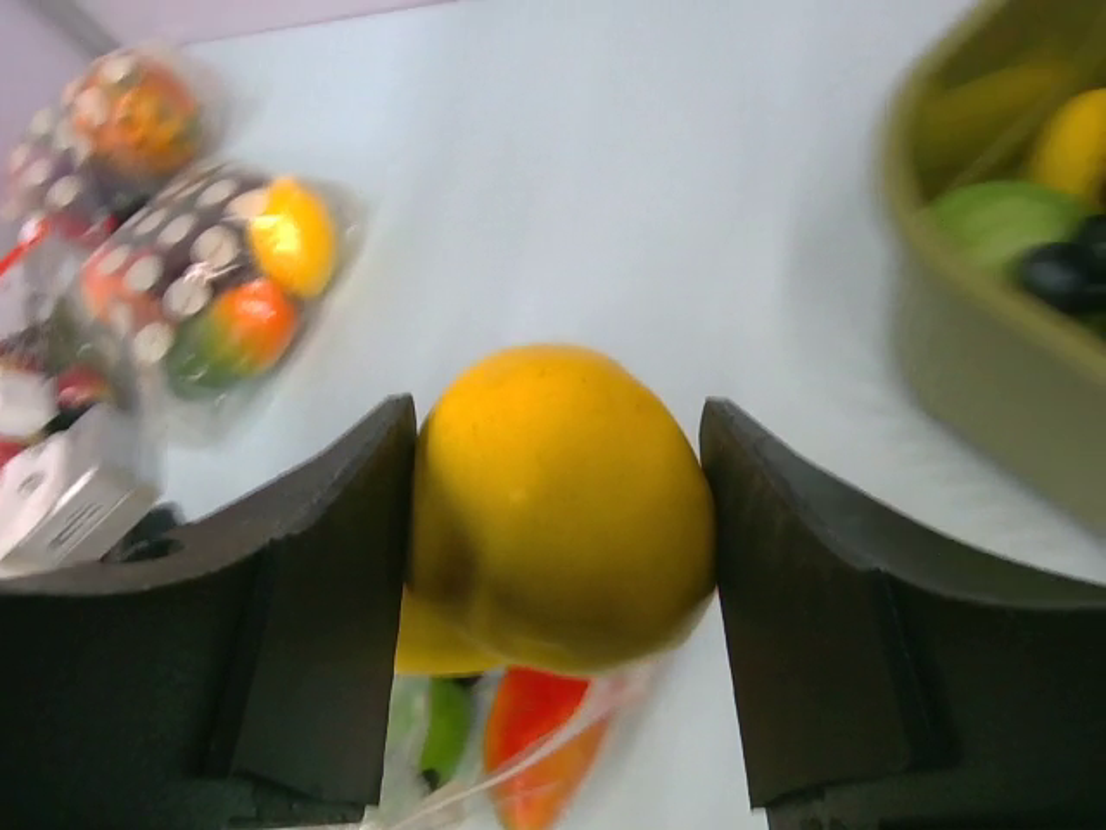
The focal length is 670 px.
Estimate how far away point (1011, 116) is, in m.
0.300
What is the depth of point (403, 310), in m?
0.496
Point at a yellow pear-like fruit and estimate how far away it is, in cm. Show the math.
Position in the image: (562, 502)
Endpoints: (561, 346), (561, 671)
Apparent size = 671 − 346 = 325 px
Physical size ≈ 6.0 cm
Depth = focal length × physical size ÷ apparent size = 670 × 6.0 ÷ 325 = 12.4 cm
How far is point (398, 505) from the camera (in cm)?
11.8
